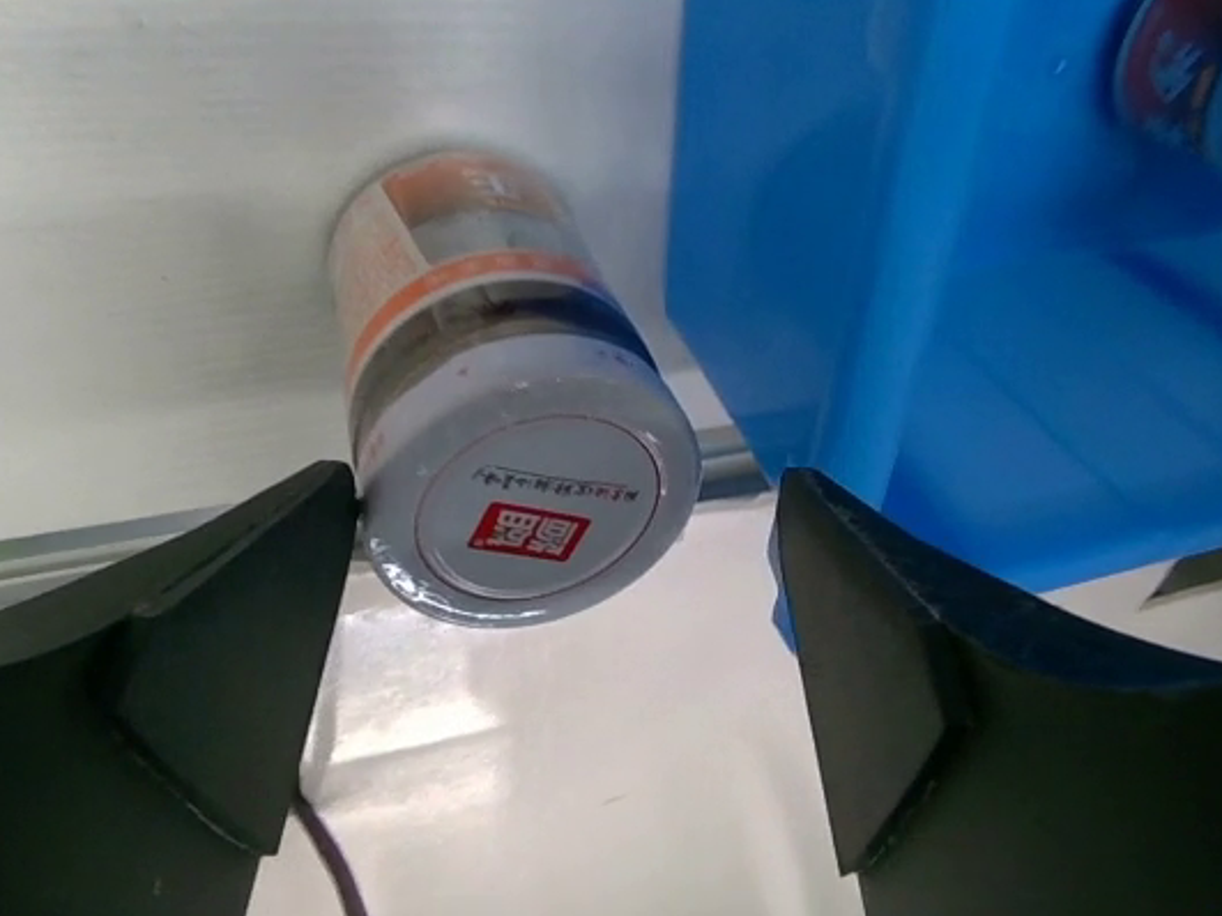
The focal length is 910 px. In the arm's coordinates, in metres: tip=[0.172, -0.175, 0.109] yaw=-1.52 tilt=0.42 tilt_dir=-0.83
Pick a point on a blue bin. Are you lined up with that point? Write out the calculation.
Blue bin: at (1135, 323)
Spot straight below the gripper: (556, 472)
Offset right in the picture: about 0.191 m
Offset up in the picture: about -0.040 m, ignoring height (the point only appears above the landing spot because of the viewpoint)
Picture right, in the arm's axes = (cos(yaw), sin(yaw)) = (cos(-1.52), sin(-1.52)) = (0.051, -0.999)
Picture up, in the arm's axes = (-sin(yaw), cos(yaw)) = (0.999, 0.051)
Move = offset right * picture right + offset up * picture up = 0.191 * (0.051, -0.999) + (-0.040) * (0.999, 0.051) = (-0.030, -0.193) m
New position = tip + move = (0.172, -0.175) + (-0.030, -0.193) = (0.142, -0.368) m
Distance to move = sqrt((-0.030)^2 + (-0.193)^2) = 0.195 m
Lined up (within 0.02 m)? 0.195 >= 0.02, so no
